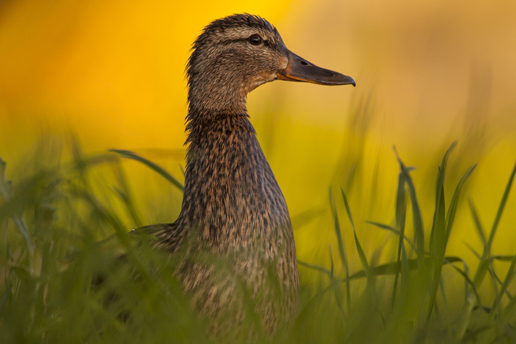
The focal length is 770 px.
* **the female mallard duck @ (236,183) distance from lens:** 54.8 centimetres
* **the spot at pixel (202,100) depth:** 61.5 centimetres
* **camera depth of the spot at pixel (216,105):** 61.0 centimetres
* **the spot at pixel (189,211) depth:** 55.0 centimetres
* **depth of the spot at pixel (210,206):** 54.1 centimetres
